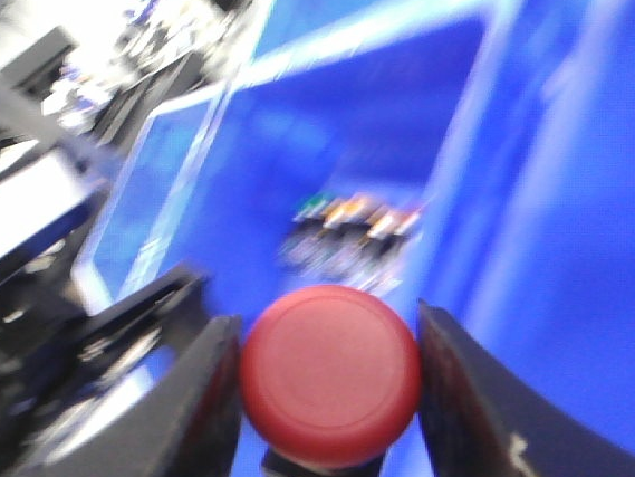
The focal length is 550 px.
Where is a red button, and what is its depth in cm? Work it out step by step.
Location: (330, 383)
Opposite edges: (240, 377), (420, 377)
Span in the image = 420 - 240 = 180 px
True span ≈ 3.4 cm
Distance = focal length * true span / span in the image = 550 * 3.4 / 180 = 10.4 cm
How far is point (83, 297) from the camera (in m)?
0.24
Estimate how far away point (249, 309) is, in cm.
66.2
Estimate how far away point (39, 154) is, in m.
0.21
